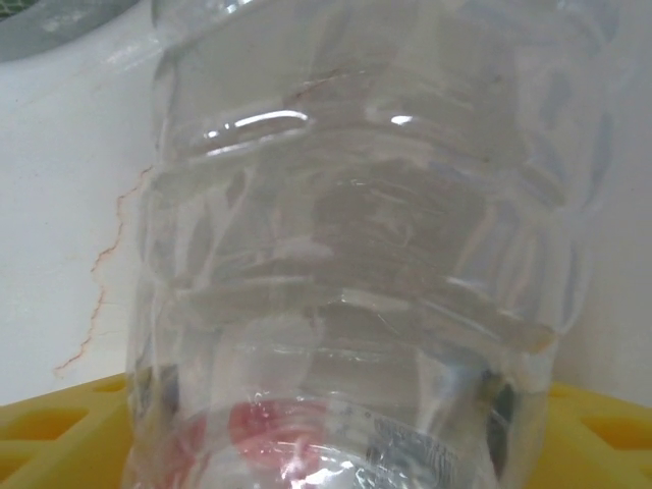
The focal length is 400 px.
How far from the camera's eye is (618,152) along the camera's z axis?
0.08 metres

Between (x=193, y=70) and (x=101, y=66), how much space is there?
2.8cm

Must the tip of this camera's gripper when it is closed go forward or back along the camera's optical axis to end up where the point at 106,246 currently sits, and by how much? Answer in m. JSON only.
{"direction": "forward", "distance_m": 0.018}

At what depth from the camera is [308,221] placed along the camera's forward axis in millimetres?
96

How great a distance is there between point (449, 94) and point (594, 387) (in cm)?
7.4

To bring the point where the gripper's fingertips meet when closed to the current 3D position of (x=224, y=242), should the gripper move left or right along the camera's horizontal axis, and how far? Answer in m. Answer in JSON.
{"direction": "left", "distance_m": 0.026}

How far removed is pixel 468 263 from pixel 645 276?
0.04 m

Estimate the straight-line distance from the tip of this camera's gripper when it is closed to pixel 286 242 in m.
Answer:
0.04

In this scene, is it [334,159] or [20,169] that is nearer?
[334,159]

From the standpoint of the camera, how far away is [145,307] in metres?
0.11

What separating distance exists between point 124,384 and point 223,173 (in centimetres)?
5.2

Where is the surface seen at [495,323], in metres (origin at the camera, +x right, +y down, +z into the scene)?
(0.039, 0.018, 0.090)

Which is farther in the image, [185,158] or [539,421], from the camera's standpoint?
[185,158]

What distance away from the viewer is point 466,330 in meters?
0.09

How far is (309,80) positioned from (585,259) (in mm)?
75

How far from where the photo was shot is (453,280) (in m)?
0.09

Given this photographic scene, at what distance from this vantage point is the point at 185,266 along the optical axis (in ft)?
0.33

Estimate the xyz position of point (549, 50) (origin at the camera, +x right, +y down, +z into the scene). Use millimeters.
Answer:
(49, -42, 85)

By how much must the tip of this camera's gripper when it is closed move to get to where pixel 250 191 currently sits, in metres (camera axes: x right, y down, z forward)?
(-0.020, -0.047, 0.005)

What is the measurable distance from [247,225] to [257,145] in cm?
2.0

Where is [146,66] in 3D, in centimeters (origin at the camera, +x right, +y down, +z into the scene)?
(-4.7, -4.7, 10.5)

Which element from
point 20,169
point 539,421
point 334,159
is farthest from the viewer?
point 20,169

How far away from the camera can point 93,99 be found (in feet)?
0.36

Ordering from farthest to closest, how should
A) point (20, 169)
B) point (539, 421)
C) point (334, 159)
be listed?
1. point (20, 169)
2. point (334, 159)
3. point (539, 421)

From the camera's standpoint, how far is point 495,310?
0.09 m

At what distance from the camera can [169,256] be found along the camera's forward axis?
10.3 centimetres
